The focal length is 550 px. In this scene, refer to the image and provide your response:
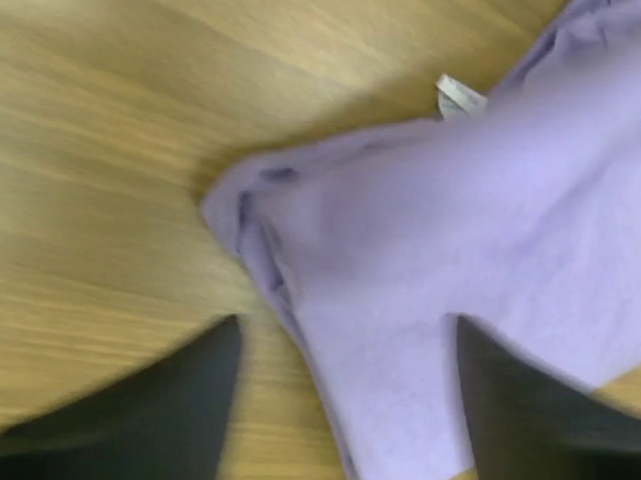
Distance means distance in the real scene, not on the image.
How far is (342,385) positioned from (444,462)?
0.245 ft

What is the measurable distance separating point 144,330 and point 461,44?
0.177 meters

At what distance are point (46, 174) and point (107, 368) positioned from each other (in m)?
0.114

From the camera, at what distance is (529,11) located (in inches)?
9.33

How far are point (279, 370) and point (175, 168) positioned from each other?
104mm

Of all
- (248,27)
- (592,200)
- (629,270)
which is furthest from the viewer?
(629,270)

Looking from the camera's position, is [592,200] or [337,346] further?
[592,200]

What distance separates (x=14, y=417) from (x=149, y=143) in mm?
136

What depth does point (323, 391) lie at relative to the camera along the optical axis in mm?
219

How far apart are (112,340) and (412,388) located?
12.5 centimetres

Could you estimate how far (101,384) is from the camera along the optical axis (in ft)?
0.322

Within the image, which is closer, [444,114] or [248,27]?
[248,27]

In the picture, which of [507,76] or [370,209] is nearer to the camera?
[370,209]

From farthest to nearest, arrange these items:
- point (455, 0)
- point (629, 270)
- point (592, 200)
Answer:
point (629, 270), point (592, 200), point (455, 0)

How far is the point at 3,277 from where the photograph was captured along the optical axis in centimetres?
20.2

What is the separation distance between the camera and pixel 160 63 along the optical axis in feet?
0.643

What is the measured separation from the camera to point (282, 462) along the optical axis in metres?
0.274

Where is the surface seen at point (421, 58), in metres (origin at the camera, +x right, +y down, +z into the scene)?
(0.042, -0.075, 0.227)

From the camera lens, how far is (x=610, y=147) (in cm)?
24.1

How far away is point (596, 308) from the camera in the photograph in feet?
0.906

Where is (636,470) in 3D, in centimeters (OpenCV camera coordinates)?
(4.2, 3.1, 6.8)

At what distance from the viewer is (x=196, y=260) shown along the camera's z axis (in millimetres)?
224

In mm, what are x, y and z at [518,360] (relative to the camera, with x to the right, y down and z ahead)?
(43, 26, 114)
